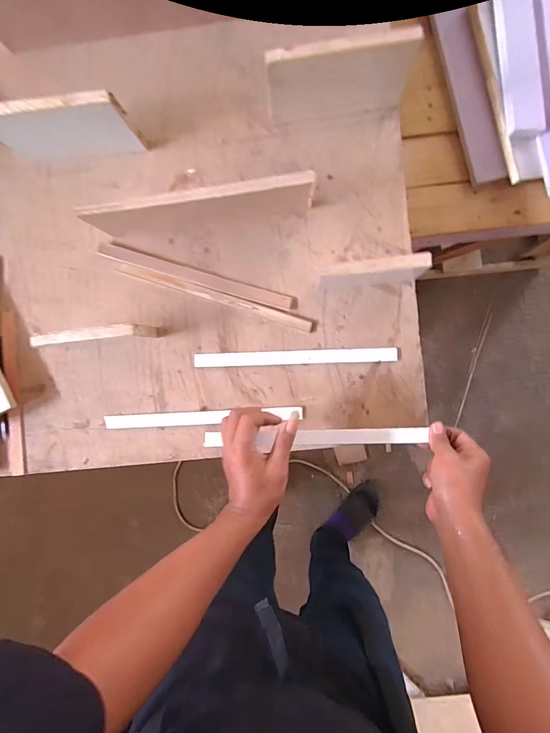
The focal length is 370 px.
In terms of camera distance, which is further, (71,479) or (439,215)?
(71,479)

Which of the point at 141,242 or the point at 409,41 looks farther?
the point at 141,242

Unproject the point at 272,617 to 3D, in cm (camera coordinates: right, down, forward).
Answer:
(-0.3, 32.6, 48.2)

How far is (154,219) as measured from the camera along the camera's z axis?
1.880 feet

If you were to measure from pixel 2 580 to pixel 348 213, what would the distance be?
5.128 feet

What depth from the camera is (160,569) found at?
37.8 centimetres

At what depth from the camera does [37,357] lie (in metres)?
0.584

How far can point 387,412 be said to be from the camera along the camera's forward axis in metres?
0.570

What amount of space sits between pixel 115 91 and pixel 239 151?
20.0 centimetres

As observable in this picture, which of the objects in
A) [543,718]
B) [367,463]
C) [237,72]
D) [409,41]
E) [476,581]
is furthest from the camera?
[367,463]

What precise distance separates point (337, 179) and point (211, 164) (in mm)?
197

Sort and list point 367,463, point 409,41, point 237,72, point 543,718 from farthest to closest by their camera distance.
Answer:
point 367,463 > point 237,72 > point 409,41 > point 543,718

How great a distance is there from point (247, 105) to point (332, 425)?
1.645 ft

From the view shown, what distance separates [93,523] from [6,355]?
1.117m

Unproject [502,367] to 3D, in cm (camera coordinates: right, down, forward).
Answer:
(75.2, 0.3, 122.4)

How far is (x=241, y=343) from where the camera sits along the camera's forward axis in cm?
57.9

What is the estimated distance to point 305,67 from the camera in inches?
18.60

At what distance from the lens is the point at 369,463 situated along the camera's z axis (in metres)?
1.275

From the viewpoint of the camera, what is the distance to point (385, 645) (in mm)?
639

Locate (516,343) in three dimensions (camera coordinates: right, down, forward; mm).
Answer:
(783, -73, 1204)

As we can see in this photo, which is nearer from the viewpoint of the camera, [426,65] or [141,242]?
[141,242]

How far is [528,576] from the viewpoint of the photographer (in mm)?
1223

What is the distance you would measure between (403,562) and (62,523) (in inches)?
48.34
